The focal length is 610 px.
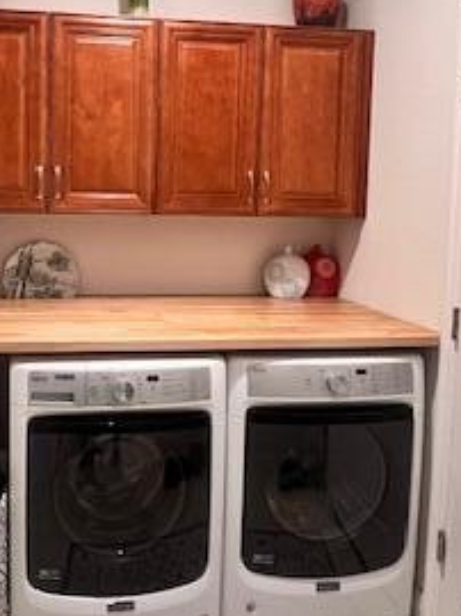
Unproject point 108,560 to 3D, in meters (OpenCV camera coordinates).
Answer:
(-0.39, 0.76, 1.91)

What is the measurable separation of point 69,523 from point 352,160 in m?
1.74

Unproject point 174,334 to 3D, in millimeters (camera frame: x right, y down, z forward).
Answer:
(-193, 74, 1958)

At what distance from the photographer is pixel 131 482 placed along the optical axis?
6.31 ft

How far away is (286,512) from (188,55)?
5.52 ft

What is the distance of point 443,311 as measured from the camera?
2124 millimetres

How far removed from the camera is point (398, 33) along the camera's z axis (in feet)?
7.56

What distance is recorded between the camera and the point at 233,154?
7.97 ft

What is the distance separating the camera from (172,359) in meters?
1.91

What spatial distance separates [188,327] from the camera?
2083 mm

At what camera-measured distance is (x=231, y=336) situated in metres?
1.97

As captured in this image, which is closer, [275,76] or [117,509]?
[117,509]

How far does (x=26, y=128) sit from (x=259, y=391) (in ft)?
4.19

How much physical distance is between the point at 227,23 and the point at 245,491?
1712mm

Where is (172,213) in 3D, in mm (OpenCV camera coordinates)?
(-247, -390, 2409)

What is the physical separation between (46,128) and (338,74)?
3.94 ft

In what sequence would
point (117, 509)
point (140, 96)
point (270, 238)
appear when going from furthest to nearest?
1. point (270, 238)
2. point (140, 96)
3. point (117, 509)

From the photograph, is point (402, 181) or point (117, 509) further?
point (402, 181)

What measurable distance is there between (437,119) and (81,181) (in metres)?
1.27

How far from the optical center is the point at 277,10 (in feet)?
8.59

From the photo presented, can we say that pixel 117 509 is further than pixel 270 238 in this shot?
No

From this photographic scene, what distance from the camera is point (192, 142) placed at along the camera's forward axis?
237 cm

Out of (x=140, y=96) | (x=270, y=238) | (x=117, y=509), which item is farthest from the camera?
(x=270, y=238)
